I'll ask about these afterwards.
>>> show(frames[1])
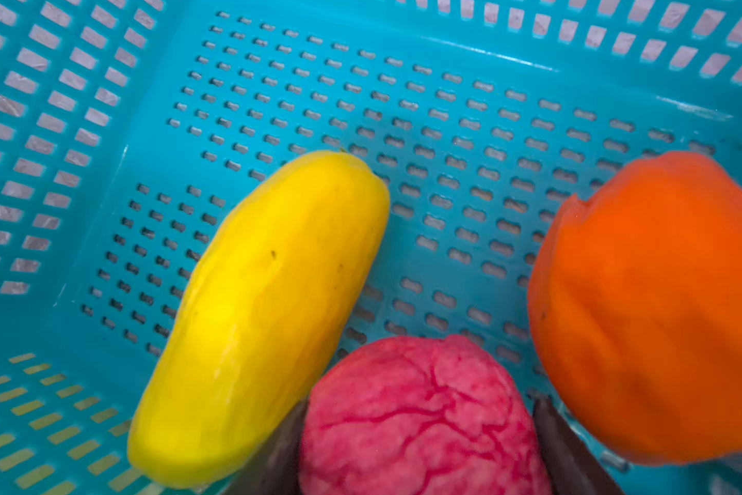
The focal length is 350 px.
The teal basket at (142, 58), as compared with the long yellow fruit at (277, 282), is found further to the left in the image.
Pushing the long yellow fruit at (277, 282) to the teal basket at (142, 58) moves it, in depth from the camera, farther
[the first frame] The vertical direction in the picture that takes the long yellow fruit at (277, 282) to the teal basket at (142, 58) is up.
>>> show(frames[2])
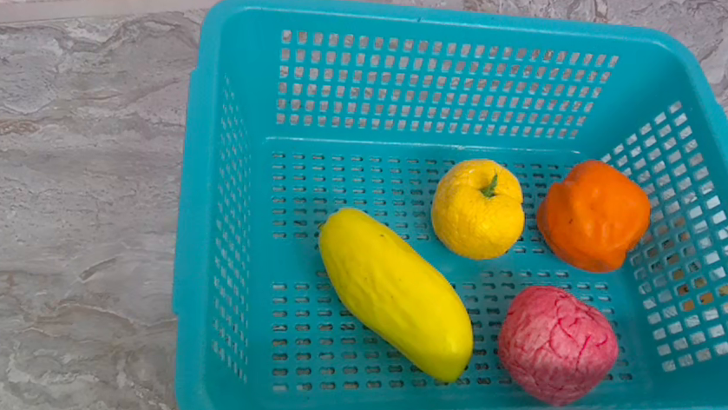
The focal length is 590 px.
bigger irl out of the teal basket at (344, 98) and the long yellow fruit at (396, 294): the teal basket
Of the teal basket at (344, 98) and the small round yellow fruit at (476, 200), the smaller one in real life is the small round yellow fruit.
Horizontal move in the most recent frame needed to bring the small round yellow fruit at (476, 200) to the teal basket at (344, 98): left.
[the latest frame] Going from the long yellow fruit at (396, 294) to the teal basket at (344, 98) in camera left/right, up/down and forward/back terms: 3.3 centimetres to the left, 12.4 centimetres up and 7.6 centimetres forward.
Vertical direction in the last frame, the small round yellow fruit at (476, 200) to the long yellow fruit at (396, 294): down.
